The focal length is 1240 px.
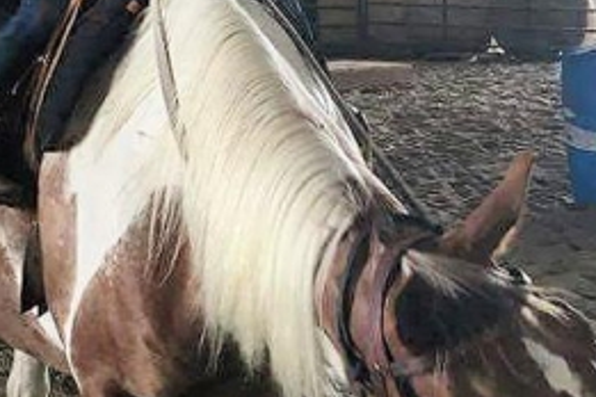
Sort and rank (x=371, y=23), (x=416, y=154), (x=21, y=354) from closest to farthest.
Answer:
(x=21, y=354), (x=416, y=154), (x=371, y=23)

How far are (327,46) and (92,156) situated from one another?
1342 cm

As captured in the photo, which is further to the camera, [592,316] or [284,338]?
[592,316]

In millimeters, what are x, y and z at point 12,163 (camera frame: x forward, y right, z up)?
(2110, -489, 61)

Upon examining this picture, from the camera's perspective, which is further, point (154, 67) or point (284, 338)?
point (154, 67)

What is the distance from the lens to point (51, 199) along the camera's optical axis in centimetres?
198

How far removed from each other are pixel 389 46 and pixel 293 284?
44.1 ft

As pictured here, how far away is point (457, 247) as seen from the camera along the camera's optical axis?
1369 mm

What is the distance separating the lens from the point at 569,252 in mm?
5208

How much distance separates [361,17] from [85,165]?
13106mm

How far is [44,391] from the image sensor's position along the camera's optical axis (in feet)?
9.08

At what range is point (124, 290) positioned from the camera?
1.76 m

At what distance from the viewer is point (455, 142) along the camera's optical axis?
7.88 meters

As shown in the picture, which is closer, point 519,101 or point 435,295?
point 435,295

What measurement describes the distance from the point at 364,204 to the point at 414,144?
6351mm

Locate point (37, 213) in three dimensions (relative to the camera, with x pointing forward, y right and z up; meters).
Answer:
(2.10, -0.44, -0.03)

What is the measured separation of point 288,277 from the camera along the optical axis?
1477mm

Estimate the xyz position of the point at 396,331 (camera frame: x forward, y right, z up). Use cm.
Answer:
(128, 10, -14)

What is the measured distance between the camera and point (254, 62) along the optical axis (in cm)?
172

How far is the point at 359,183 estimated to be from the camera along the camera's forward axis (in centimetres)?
153

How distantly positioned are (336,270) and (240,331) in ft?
0.76

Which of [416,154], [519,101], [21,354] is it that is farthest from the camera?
[519,101]

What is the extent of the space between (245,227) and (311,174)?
0.37 feet
